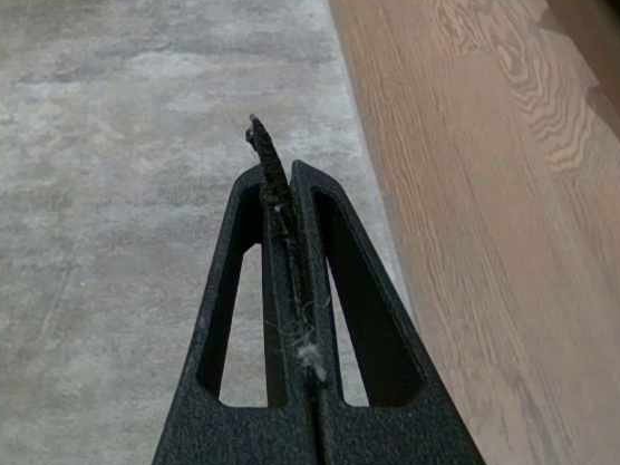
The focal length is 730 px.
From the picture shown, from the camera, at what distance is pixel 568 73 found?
1.297 metres

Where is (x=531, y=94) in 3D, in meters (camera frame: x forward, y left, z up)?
(1.255, -0.364, 0.232)

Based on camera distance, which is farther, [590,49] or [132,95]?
[590,49]

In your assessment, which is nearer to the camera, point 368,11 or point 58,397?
point 58,397

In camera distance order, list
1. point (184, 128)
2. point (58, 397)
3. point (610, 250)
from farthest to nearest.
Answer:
point (184, 128), point (610, 250), point (58, 397)

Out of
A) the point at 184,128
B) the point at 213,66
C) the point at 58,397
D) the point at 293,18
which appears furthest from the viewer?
the point at 293,18

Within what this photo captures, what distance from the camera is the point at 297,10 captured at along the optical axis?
4.538ft

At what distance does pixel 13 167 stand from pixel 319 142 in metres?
0.474

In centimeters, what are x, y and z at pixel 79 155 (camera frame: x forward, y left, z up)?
(109.4, 36.0, 12.0)

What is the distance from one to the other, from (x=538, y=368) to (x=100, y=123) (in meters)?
0.737

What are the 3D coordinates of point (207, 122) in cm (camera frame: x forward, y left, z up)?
(116.1, 16.8, 17.9)

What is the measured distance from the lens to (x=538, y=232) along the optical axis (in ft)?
3.440

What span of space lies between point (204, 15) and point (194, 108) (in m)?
0.276

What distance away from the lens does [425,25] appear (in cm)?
138.0

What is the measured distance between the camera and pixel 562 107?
1.235 metres

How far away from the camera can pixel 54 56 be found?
49.59 inches

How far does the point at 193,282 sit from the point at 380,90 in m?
0.501

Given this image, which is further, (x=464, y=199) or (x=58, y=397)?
(x=464, y=199)

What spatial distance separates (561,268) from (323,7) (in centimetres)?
69.1

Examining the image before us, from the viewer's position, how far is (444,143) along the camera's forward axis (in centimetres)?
116.4

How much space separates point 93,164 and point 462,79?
64.0 centimetres

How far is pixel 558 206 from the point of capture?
108.3 cm

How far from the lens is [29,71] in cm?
122.2
